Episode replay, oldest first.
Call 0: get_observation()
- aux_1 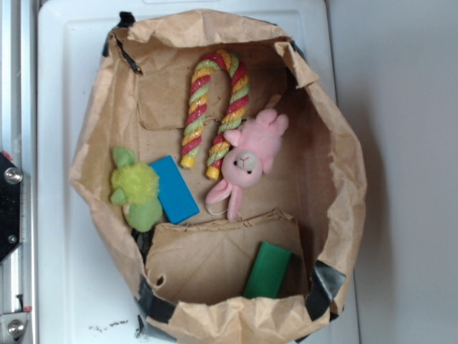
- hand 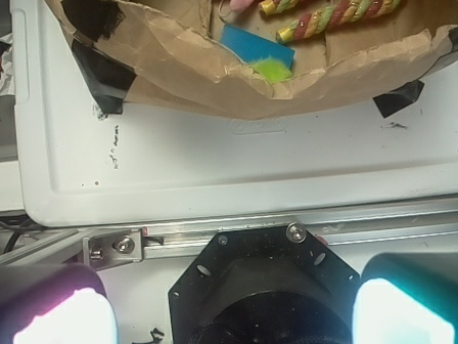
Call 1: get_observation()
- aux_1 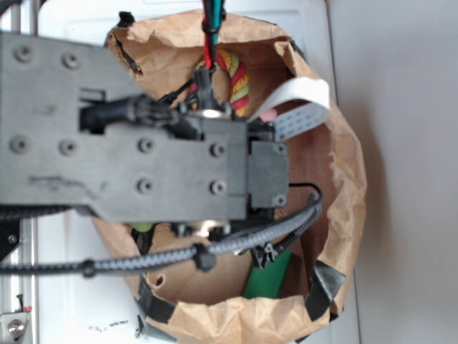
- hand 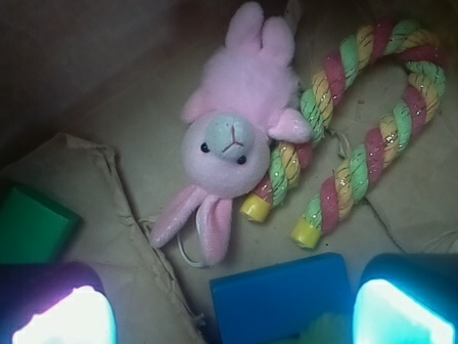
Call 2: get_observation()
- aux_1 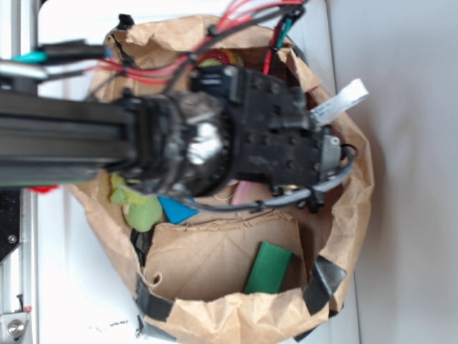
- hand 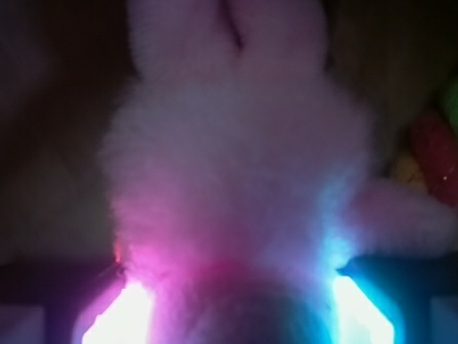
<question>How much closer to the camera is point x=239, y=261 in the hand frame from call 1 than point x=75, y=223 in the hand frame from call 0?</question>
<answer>12.7 centimeters</answer>
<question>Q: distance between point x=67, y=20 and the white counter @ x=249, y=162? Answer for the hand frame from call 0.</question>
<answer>17.1 centimeters</answer>
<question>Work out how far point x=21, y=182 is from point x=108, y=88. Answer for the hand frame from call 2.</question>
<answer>2.8 centimeters</answer>
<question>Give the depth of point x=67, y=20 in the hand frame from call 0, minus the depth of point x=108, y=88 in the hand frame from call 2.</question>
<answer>9.4 centimeters</answer>
